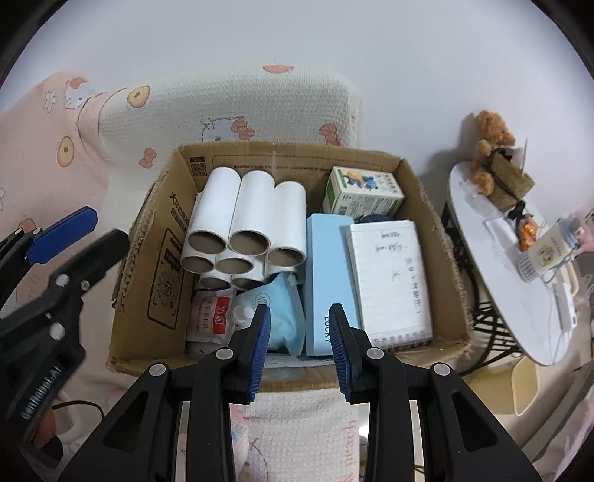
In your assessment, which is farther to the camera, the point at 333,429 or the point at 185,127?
the point at 185,127

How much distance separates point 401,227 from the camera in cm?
21.5

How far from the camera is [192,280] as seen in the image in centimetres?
27.3

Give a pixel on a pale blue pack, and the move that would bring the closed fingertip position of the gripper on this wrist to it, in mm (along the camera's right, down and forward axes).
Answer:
[282,308], offset (-15, 25, 101)

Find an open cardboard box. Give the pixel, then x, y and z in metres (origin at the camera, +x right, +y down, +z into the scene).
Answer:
(149, 260), at (-0.137, 0.010, 0.181)

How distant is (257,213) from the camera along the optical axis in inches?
8.65

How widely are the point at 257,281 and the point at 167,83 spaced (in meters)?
0.404

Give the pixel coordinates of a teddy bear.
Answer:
(490, 148)

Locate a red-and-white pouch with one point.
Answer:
(212, 315)

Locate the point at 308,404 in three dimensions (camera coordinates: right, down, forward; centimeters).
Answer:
(1.6, 20.6, 25.2)

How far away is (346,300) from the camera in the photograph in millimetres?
202

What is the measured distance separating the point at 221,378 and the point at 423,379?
2.79 inches

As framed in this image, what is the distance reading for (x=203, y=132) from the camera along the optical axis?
36.6 cm

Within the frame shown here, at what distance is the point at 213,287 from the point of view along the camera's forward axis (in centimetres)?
27.3

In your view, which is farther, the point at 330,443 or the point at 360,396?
the point at 330,443

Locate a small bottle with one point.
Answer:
[546,252]

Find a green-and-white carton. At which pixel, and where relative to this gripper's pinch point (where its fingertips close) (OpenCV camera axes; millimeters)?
(362, 193), offset (68, -94, 99)

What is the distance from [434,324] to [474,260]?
8.91 inches

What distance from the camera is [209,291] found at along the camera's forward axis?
269 mm

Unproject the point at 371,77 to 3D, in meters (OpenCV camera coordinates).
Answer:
(0.135, -0.310, 0.312)

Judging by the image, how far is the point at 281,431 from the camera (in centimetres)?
23.3

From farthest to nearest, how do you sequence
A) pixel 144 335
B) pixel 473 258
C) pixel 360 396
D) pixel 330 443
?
1. pixel 473 258
2. pixel 330 443
3. pixel 144 335
4. pixel 360 396

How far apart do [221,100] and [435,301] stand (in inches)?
16.88
